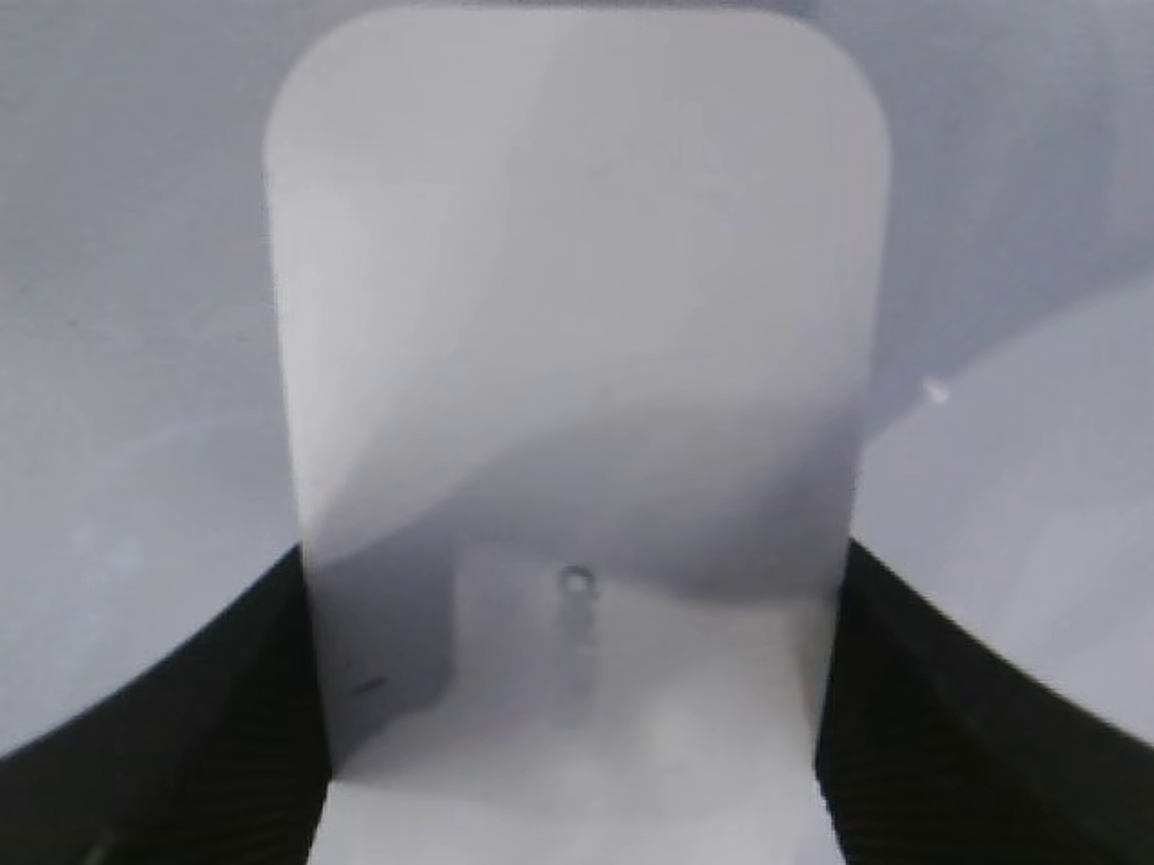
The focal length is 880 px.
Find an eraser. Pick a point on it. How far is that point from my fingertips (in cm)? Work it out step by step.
Where the fingertips would meet: at (572, 585), depth: about 12.1 cm
Eraser: at (577, 323), depth: about 8.8 cm
Forward = object depth - fingertip depth = 8.8 - 12.1 = -3.3 cm
Right of the fingertips: about 0.1 cm
Down from the fingertips: about -3.3 cm
Total distance = sqrt(forward^2 + right^2 + down^2) = sqrt((-3.3)^2 + 0.1^2 + (-3.3)^2) = 4.7 cm
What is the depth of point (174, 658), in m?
0.086
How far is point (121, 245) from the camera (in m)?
0.133
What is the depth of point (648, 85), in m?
0.082
